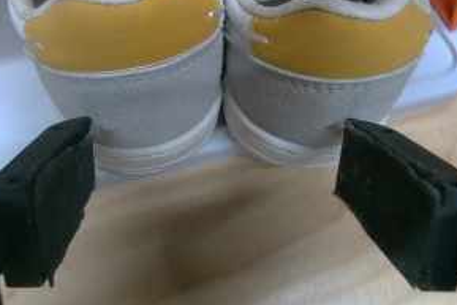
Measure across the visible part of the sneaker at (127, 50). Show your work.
Actual size ≈ 4.9 cm
Edge pixels: (27, 50), (222, 50)
Size in the image = 222 - 27 = 195 px
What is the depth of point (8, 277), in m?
0.068
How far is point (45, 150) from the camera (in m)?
0.074
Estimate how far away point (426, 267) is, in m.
0.067
